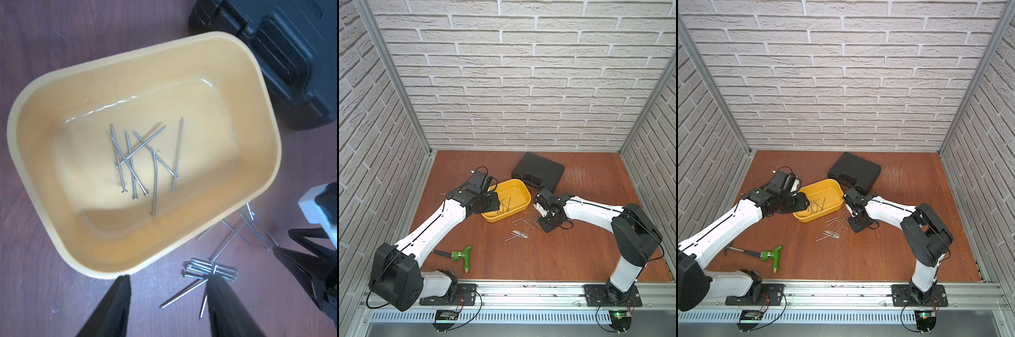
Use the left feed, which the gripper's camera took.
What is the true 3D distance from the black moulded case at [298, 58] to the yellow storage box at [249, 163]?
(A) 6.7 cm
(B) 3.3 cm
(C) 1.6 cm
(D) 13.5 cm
(D)
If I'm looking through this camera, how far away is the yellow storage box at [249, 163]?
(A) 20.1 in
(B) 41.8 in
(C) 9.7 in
(C)
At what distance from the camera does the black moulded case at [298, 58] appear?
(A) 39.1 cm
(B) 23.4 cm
(B)
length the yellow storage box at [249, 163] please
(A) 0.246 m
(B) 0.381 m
(A)
